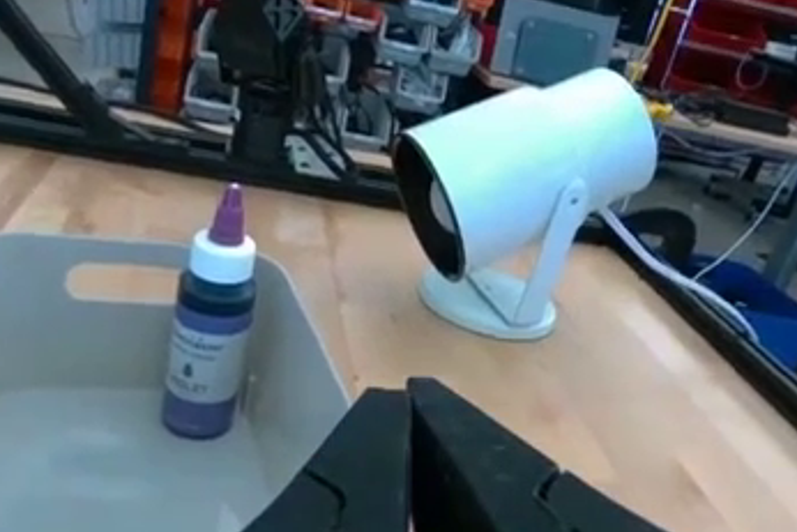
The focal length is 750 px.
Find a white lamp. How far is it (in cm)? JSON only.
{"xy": [526, 185], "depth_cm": 46.1}
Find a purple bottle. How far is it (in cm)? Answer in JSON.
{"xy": [210, 330], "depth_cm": 32.2}
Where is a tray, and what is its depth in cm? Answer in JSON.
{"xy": [10, 323], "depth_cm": 33.4}
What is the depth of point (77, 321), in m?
0.344
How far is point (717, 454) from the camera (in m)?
0.437
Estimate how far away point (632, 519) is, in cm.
6.5
